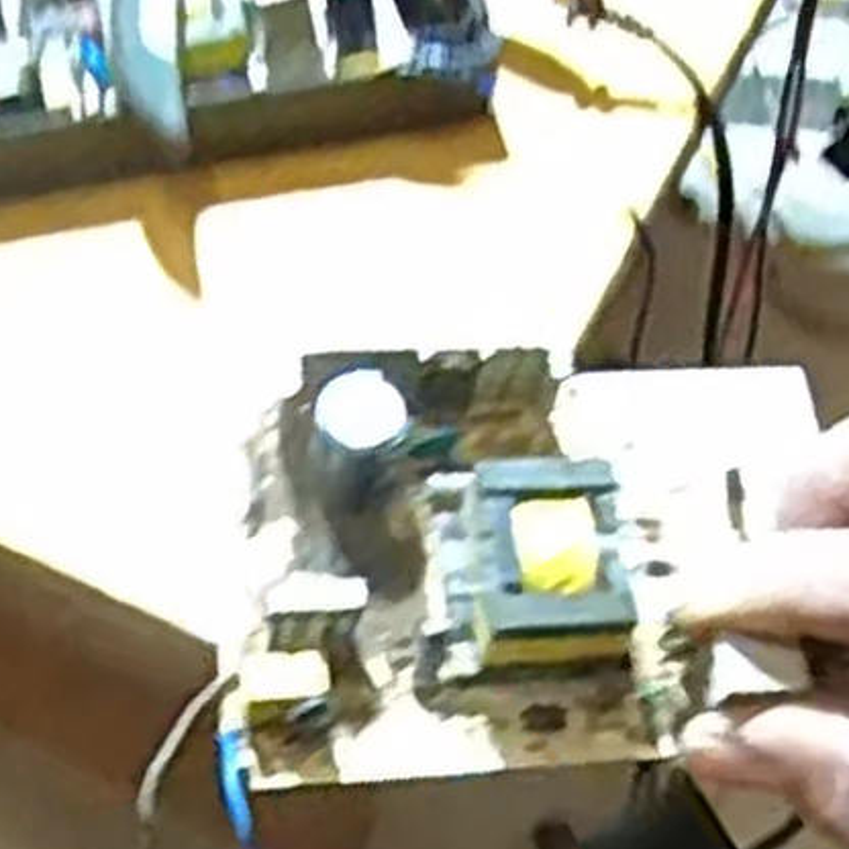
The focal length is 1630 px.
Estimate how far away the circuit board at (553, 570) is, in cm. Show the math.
Opposite edges: (218, 667), (806, 671)
True span ≈ 11.3 cm
Span in the image = √((806 − 218)² + (671 − 667)²) = 588 px
Depth = focal length × true span / span in the image = 1630 × 11.3 / 588 = 31.3 cm
